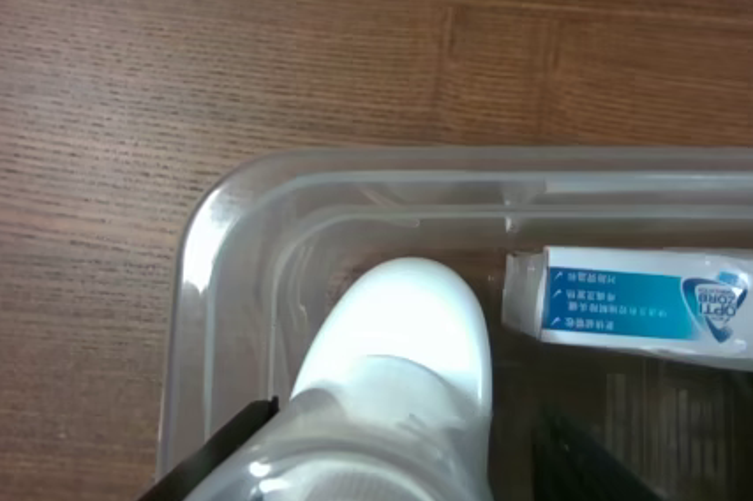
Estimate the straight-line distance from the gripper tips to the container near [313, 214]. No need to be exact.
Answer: Roughly 0.11 m.
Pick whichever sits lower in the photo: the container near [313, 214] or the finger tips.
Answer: The finger tips.
